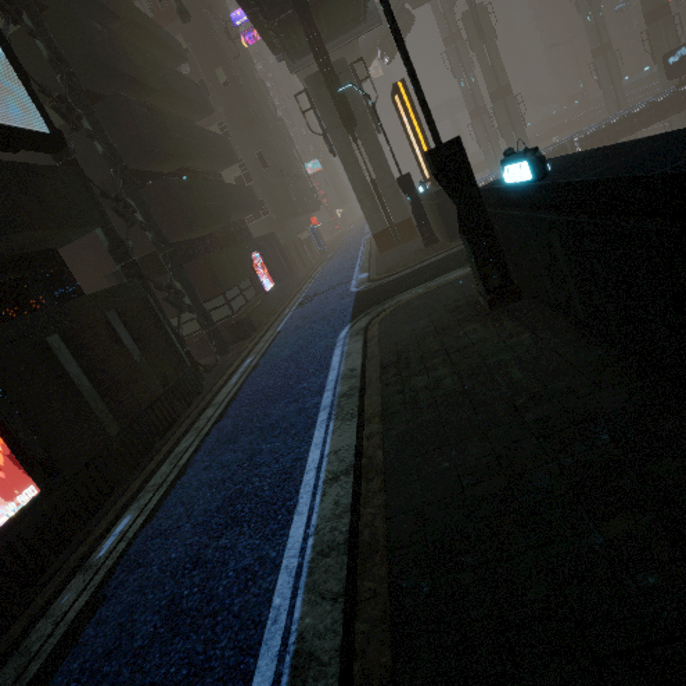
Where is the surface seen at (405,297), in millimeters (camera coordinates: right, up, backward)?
(1718, 1261, -12146)

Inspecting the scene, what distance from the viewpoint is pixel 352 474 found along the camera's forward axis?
5309mm

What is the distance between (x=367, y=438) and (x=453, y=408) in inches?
46.2

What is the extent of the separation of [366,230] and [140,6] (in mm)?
26155

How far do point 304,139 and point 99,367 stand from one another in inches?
2987

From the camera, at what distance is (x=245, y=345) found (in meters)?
16.0

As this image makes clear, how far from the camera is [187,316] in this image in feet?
57.9

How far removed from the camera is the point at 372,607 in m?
3.41

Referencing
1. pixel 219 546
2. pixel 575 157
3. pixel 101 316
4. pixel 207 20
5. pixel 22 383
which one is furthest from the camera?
pixel 207 20

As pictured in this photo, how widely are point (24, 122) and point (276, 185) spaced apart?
24.6 meters

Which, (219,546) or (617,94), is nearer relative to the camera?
(219,546)

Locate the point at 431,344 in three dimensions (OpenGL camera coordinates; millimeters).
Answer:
(1599, -20, -7972)

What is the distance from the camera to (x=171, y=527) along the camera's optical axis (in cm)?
607

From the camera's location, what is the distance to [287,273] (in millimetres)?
26289

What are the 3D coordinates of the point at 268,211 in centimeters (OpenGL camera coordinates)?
(-568, 1006, -3365)

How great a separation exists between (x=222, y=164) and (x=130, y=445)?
20355 mm

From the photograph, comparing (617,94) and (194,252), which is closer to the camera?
(194,252)

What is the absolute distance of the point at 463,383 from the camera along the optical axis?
20.0 feet

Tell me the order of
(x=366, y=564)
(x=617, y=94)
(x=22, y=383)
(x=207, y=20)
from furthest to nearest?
1. (x=617, y=94)
2. (x=207, y=20)
3. (x=22, y=383)
4. (x=366, y=564)

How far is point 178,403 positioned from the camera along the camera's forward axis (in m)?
11.0

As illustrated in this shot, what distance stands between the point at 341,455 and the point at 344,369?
3213mm

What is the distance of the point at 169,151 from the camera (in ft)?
55.7

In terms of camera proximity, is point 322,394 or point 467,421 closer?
point 467,421
